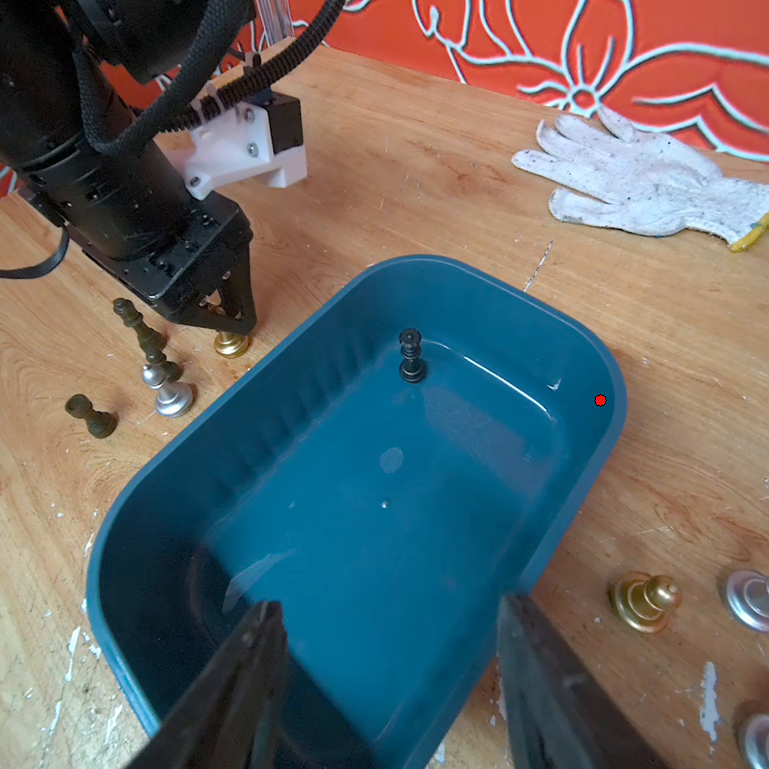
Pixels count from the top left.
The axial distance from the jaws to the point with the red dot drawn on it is 5.2 in.
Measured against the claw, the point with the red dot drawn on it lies right.
